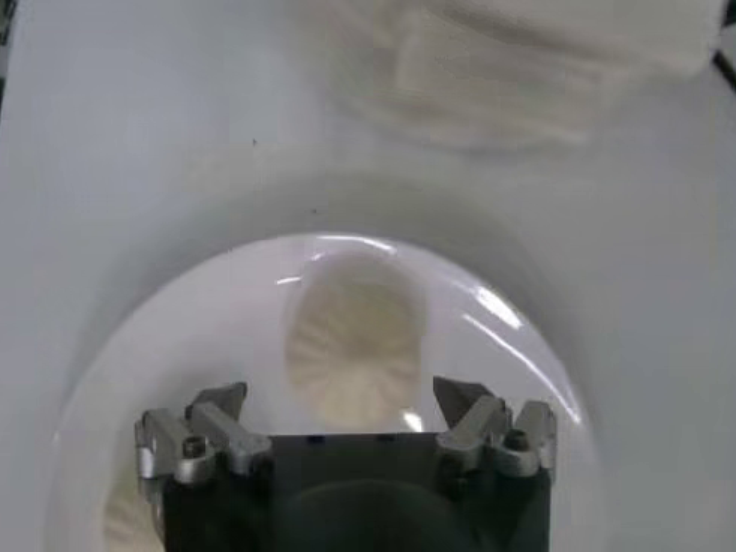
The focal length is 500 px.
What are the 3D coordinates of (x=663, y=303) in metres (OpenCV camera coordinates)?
(0.197, 0.019, 0.346)

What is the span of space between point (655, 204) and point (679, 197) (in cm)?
1.9

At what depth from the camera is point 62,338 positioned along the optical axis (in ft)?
0.94

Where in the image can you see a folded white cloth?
(550, 60)

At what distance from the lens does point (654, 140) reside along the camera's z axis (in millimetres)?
362

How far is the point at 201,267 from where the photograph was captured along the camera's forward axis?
279 mm

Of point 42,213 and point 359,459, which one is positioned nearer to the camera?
point 359,459

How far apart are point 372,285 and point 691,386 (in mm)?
226

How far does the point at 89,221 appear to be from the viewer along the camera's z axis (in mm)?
298

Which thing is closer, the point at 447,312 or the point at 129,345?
the point at 129,345

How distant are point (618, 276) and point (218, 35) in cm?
31.4

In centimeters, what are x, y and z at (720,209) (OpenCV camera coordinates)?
(24.4, -4.6, 36.1)

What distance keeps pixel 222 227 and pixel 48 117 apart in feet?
0.44

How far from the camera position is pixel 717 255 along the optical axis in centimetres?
35.6

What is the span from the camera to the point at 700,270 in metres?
0.35

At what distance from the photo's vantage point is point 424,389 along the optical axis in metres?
0.31

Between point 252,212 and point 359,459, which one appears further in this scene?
point 252,212

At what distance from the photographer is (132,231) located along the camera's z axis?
30.1cm
